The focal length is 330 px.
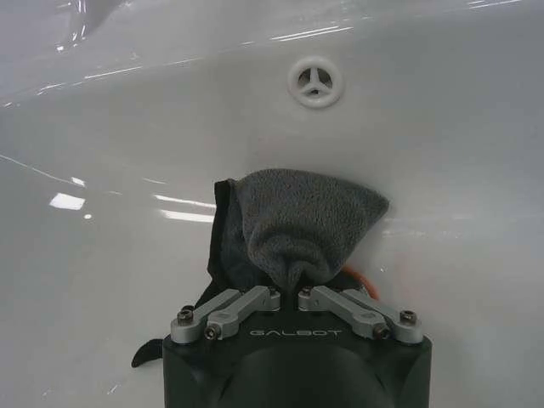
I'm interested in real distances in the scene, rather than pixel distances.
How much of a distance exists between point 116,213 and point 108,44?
0.12 m

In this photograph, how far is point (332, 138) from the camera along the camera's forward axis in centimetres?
18.2

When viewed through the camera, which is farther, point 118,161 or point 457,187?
point 118,161

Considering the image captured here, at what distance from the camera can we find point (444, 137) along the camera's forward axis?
0.565 ft

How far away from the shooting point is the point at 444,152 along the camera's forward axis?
0.17 metres

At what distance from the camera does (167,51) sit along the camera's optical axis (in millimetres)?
196

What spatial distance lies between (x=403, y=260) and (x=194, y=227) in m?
0.14

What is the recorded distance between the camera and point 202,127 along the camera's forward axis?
8.23 inches

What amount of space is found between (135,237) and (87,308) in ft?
0.24

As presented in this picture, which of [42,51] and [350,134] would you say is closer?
[350,134]

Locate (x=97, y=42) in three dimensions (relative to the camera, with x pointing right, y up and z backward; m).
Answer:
(-0.112, 0.107, -0.217)

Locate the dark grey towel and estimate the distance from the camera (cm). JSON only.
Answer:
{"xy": [302, 224], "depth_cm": 17.2}

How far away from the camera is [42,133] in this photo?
0.824ft

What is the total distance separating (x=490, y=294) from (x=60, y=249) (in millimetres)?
303

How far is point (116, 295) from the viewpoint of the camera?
10.02 inches

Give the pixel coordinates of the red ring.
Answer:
(361,281)

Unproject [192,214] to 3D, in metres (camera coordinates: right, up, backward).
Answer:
(-0.053, -0.006, -0.235)

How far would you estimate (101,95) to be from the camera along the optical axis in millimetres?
222
